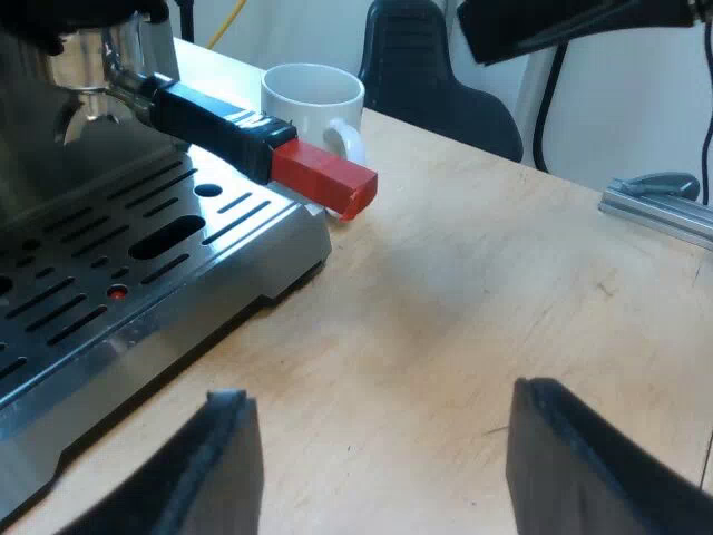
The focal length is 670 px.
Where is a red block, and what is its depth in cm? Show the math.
Position in the image: (325, 178)
Edges: (278, 148), (369, 203)
Apparent size = sqrt((369 - 278)^2 + (203 - 148)^2) = 106 px
True size: about 4.9 cm
Distance = focal length * true size / apparent size = 670 * 4.9 / 106 = 31.0 cm
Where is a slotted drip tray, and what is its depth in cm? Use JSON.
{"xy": [123, 268], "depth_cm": 38.6}
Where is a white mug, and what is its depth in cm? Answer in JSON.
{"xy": [315, 106], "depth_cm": 49.8}
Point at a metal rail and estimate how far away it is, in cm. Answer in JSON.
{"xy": [657, 212], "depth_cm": 59.4}
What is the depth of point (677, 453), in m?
0.401
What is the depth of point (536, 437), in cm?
10.4
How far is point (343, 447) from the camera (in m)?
0.375
